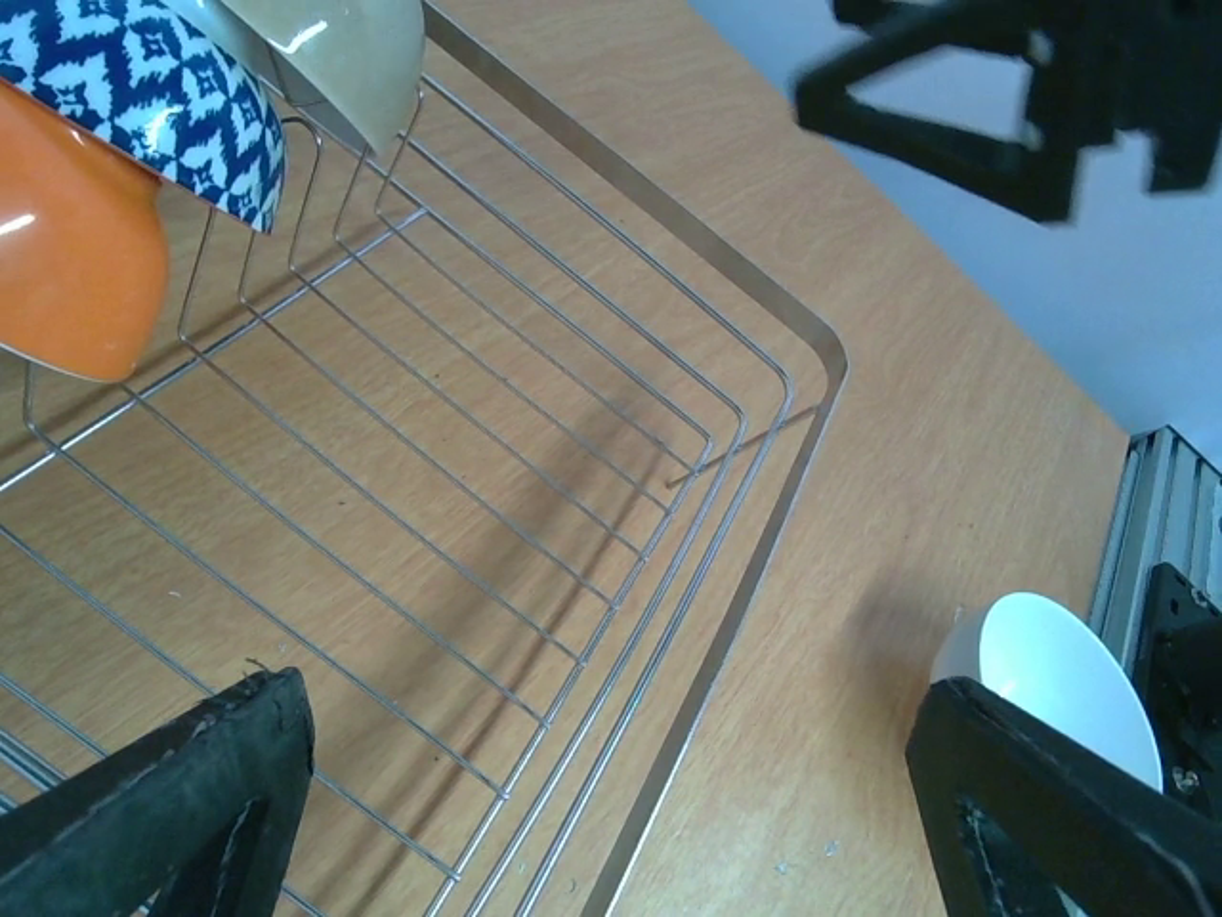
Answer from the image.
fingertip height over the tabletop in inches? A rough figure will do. 8
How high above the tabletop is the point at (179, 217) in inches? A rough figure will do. 0
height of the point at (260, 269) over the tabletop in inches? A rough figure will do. 0
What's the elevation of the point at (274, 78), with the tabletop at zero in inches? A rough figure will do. 5
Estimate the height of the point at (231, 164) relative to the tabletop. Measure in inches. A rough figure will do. 5
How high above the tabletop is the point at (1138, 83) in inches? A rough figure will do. 10
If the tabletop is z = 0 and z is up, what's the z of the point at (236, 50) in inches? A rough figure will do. 5
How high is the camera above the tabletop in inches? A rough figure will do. 12
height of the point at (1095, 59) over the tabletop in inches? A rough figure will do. 10
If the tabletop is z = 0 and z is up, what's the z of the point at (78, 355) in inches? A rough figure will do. 3
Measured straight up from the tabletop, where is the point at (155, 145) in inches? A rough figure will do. 5
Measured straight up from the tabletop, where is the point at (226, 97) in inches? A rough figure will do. 5
